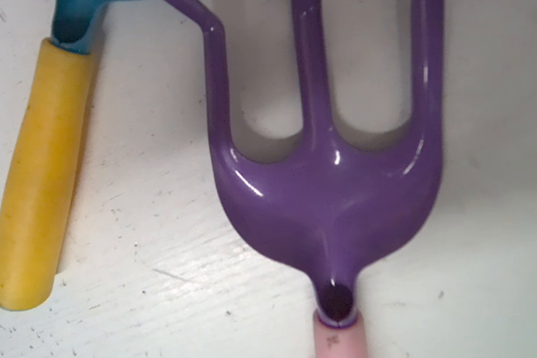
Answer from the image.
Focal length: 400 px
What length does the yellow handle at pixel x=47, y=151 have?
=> 3.8 in or so.
